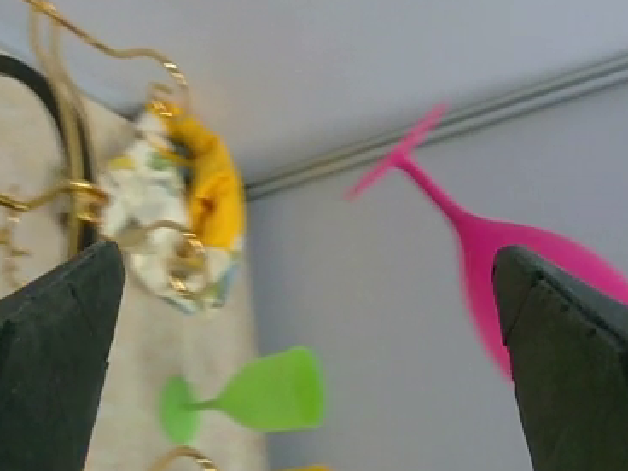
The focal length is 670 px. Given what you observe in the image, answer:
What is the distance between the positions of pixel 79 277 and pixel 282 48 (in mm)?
689

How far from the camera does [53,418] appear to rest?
0.113 m

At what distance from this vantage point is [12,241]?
2.015ft

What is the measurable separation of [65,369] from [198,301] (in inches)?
27.80

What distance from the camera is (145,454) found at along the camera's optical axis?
2.335 feet

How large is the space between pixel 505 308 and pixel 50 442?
0.090 meters

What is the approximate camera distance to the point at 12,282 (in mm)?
605

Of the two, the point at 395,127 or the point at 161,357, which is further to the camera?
the point at 395,127

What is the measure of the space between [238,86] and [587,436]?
30.67 inches

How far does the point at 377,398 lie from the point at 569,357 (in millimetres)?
856

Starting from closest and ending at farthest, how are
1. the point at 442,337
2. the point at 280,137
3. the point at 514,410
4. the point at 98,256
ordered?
the point at 98,256 → the point at 514,410 → the point at 442,337 → the point at 280,137

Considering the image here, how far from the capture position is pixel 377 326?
0.964 m

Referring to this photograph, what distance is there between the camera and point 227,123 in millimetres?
923

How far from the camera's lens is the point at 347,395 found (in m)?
0.959

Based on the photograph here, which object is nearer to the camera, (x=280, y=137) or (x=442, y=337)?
(x=442, y=337)

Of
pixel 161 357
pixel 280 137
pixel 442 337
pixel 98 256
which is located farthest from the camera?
pixel 280 137

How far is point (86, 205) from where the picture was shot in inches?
11.35

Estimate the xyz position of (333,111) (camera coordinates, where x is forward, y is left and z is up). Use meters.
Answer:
(0.934, -0.028, 0.175)

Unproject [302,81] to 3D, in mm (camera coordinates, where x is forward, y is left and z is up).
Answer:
(846, 14, 199)

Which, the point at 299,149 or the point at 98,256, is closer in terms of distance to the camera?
the point at 98,256

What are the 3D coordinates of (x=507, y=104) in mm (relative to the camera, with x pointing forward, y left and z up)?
(943, -277, 187)

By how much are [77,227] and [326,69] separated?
0.594m

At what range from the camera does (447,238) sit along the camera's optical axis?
3.114ft
